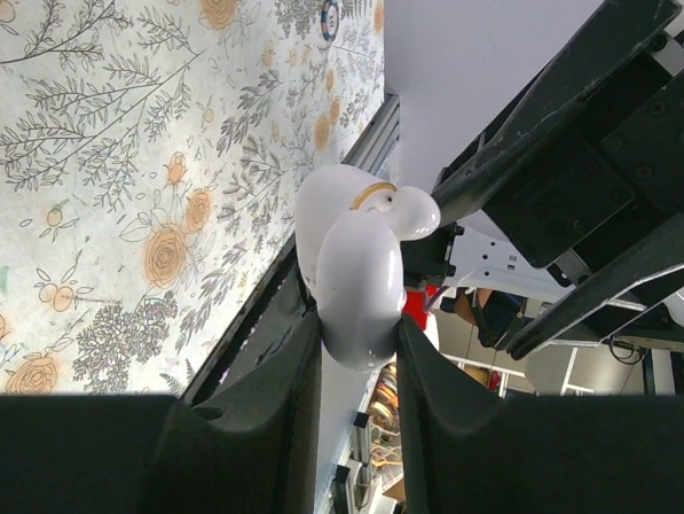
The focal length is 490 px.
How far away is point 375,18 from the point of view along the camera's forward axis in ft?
2.024

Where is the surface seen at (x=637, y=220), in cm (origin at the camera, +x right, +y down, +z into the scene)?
(11.8, -1.4, 18.9)

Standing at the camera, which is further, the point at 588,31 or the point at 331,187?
the point at 588,31

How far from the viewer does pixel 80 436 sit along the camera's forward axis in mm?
34

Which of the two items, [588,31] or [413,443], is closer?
[413,443]

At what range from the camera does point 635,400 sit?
0.033 m

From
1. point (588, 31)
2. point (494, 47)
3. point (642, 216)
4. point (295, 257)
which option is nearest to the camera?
point (588, 31)

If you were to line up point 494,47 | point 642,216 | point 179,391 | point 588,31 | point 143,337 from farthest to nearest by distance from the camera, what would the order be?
point 494,47
point 179,391
point 143,337
point 642,216
point 588,31

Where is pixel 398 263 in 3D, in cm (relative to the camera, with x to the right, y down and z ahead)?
(1.5, 0.2, 12.7)

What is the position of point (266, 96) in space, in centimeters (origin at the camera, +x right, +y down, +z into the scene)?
(-6.1, -13.0, 40.2)

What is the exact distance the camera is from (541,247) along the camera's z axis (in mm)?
202

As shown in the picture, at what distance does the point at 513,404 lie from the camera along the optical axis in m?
0.041

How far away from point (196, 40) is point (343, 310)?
0.823 feet

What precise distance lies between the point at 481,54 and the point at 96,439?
0.781m

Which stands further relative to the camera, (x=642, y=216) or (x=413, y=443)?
(x=642, y=216)

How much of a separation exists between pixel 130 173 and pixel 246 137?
0.411 feet

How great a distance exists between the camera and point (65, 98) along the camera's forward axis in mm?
232

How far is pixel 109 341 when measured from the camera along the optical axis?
289mm

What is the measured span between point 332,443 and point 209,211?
0.574 m

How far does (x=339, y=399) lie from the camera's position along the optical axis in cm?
80.2

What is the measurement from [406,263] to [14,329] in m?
0.375

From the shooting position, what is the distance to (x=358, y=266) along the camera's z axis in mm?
122

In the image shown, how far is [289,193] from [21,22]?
288mm
